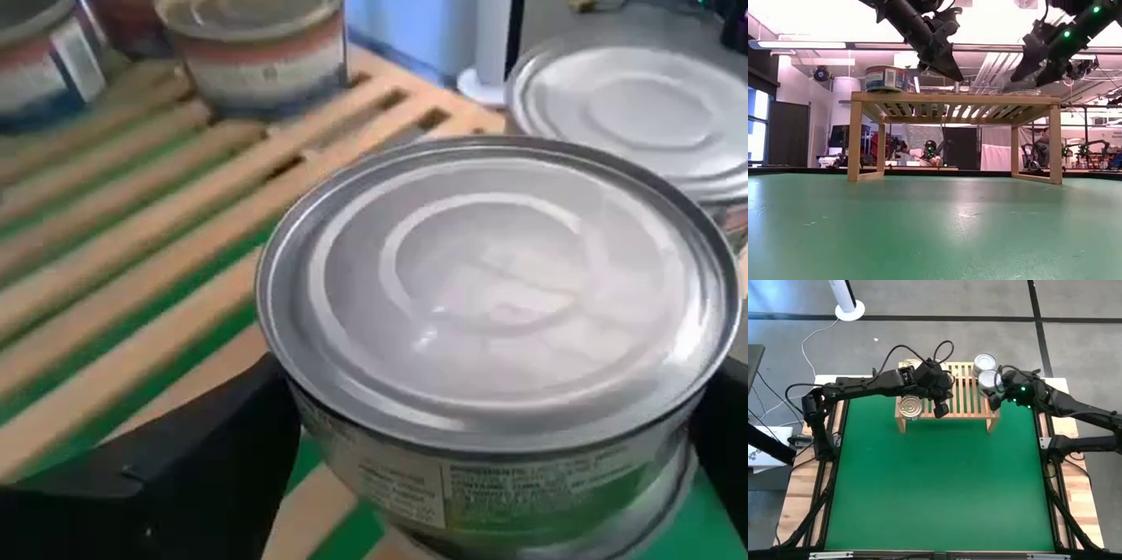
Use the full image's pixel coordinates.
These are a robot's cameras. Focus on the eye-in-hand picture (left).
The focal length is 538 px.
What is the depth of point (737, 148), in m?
0.16
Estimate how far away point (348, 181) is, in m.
0.11
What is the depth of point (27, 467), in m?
0.16
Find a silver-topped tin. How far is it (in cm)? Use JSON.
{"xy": [497, 318], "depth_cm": 8.6}
